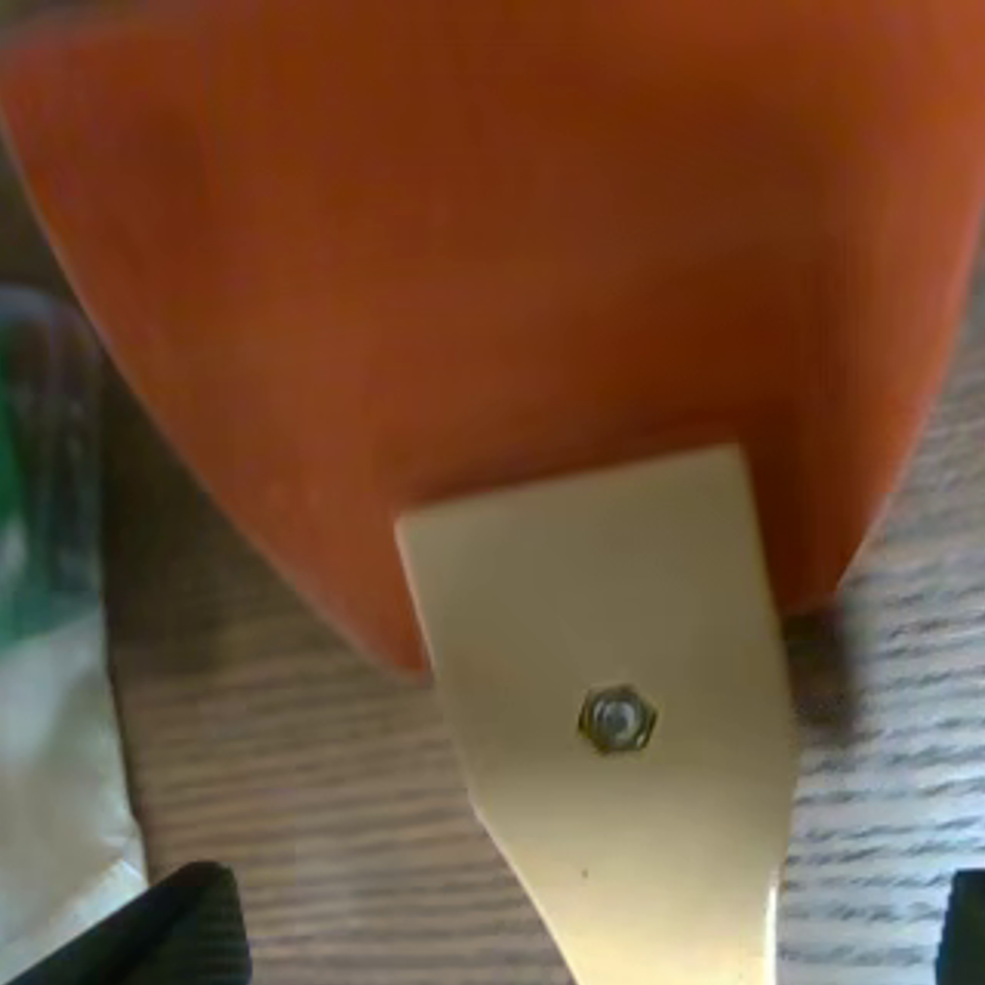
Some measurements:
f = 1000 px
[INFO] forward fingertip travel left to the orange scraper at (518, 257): 3.6 centimeters.
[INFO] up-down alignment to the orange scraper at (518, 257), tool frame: Up by 5.6 centimeters.
